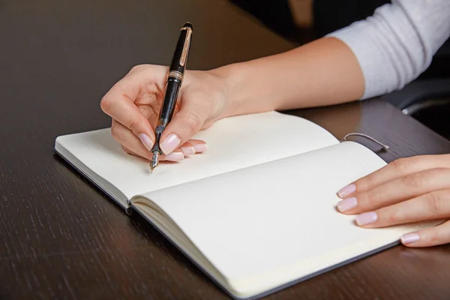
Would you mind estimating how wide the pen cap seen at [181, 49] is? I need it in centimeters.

1.1 cm

